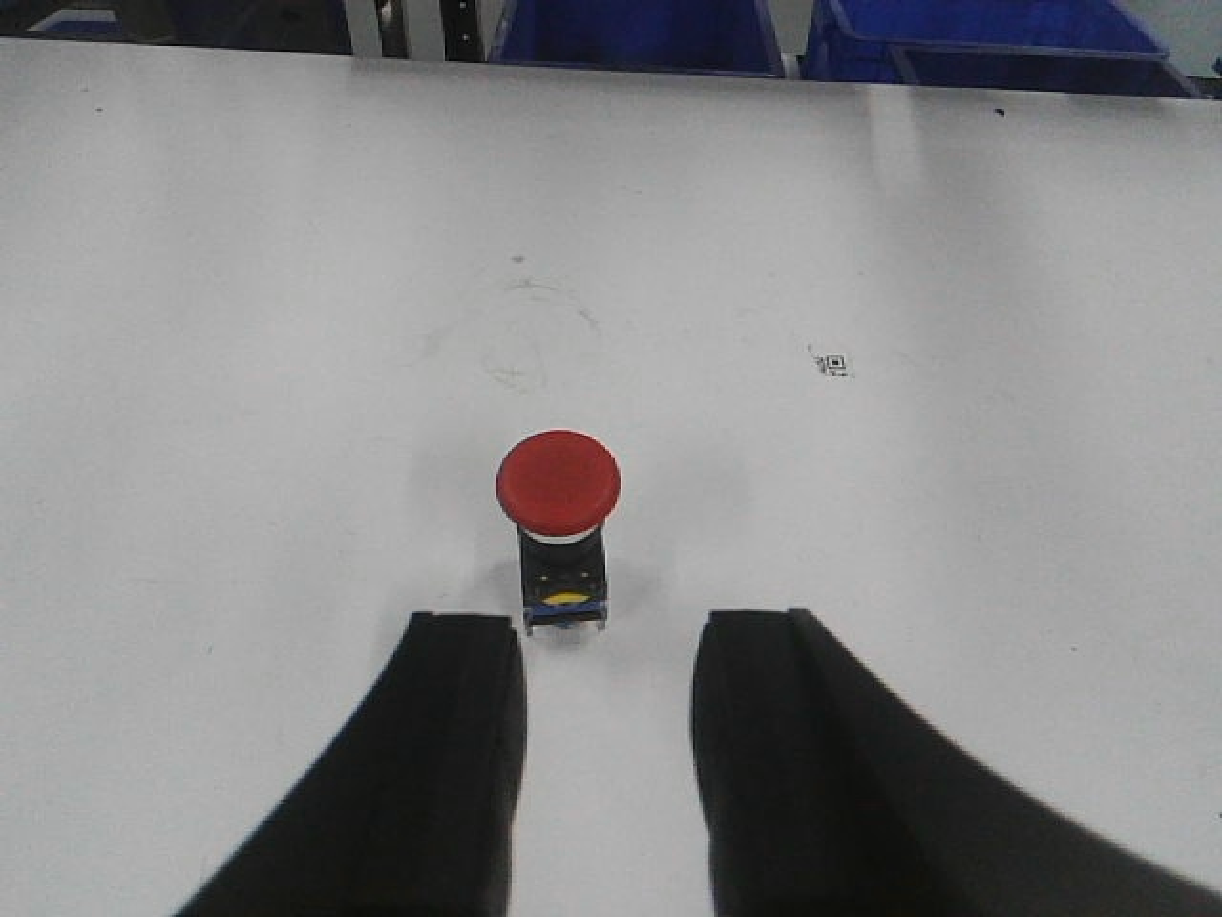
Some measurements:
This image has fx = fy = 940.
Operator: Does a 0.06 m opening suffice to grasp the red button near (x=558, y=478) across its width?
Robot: Yes.
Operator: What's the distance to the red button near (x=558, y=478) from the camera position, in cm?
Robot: 29.3 cm.
